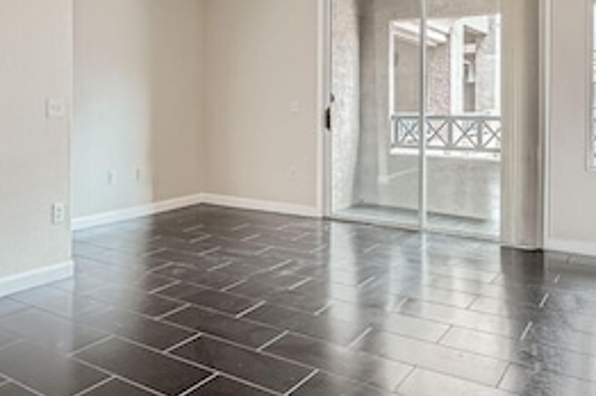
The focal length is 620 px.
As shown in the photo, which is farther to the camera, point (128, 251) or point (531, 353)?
point (128, 251)

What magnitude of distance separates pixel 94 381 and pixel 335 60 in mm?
4511

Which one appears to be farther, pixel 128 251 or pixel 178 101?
pixel 178 101

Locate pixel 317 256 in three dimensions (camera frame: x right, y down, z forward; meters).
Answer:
(0.09, 0.41, 4.89)

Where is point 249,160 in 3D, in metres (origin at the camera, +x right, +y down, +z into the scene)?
(-0.57, -0.42, 6.78)

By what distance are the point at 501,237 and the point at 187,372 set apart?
139 inches

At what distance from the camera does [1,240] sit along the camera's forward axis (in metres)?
3.41

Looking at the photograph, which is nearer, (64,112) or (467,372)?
(467,372)

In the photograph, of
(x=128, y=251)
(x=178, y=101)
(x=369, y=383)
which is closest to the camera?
(x=369, y=383)

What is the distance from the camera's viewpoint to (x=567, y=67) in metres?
5.28

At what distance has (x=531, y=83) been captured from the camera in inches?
210

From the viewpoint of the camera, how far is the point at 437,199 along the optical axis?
244 inches

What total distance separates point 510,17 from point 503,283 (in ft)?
7.11

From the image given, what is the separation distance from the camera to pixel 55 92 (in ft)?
12.0

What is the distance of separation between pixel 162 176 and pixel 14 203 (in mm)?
2942

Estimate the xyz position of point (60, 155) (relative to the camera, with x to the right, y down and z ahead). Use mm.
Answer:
(-1534, -262, 3758)

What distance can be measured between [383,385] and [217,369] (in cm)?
68

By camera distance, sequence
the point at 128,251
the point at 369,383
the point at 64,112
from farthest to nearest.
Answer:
the point at 128,251 > the point at 64,112 > the point at 369,383

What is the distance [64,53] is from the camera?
3678 mm

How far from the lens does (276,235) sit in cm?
553

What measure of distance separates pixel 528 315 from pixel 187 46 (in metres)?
4.24

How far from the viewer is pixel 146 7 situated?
19.3 feet

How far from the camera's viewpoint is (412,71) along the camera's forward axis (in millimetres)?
6108
